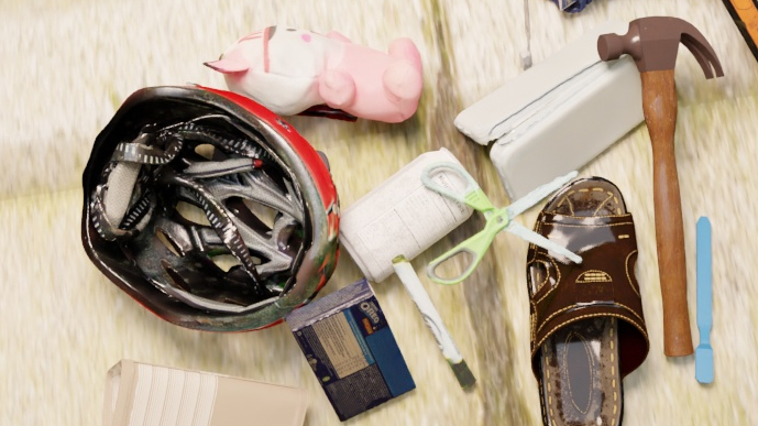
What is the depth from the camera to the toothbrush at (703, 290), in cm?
99.0
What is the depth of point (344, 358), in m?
0.917
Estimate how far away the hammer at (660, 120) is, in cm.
96.2
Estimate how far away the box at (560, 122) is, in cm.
102.4
